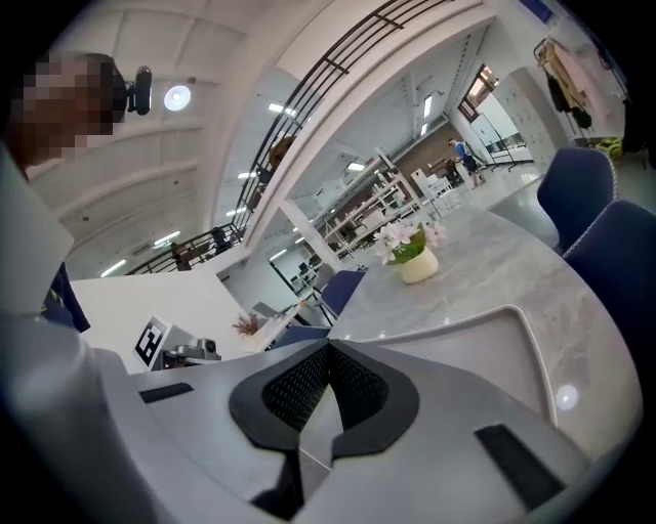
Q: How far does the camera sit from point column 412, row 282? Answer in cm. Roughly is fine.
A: 47 centimetres from the camera.
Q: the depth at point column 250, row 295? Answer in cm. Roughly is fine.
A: 448 centimetres.
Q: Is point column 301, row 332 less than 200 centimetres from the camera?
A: Yes.
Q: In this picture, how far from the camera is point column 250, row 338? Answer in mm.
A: 1101 millimetres.
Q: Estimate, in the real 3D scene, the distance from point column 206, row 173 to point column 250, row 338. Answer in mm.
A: Approximately 5058 millimetres.
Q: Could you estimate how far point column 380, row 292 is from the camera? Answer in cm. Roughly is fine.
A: 58 centimetres from the camera.
